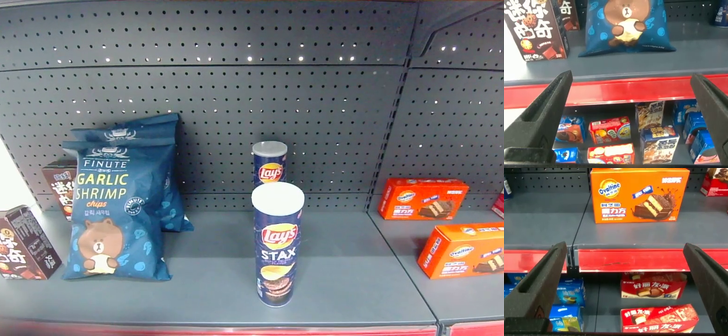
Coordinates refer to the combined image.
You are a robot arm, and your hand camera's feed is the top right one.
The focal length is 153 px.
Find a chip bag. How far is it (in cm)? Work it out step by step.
Location: (628, 25)
Edge pixels: (585, 28), (666, 23)
Size in pixels = √((666 - 585)² + (28 - 23)²) = 81 px
Physical size ≈ 16.0 cm
Depth = focal length × physical size / size in pixels = 153 × 16.0 / 81 = 30.2 cm
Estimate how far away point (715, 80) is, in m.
0.266
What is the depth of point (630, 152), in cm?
50.2
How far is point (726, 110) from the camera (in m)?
0.090
